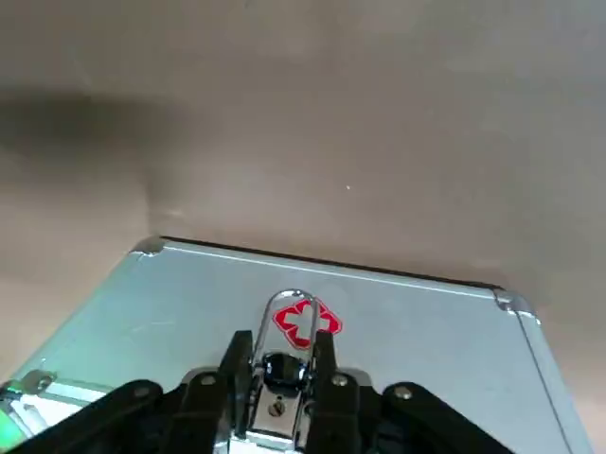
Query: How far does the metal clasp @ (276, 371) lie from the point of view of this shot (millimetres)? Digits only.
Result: 143
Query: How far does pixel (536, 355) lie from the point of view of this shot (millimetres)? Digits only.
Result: 172
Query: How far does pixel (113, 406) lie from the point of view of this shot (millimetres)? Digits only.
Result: 96
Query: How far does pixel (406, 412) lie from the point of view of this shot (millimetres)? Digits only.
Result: 94
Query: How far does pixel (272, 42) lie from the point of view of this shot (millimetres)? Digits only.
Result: 170
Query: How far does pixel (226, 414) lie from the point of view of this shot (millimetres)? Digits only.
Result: 106
